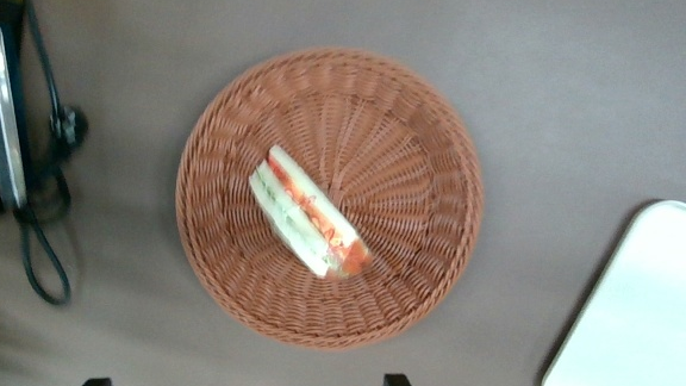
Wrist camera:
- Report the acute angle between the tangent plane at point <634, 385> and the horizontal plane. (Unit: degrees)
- approx. 1 deg
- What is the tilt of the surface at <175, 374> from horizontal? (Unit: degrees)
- approx. 0 deg
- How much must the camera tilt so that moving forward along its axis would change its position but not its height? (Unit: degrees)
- approx. 79 deg
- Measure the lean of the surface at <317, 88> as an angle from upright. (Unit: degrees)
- approx. 38 deg
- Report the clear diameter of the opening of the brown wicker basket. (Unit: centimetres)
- approx. 28 centimeters
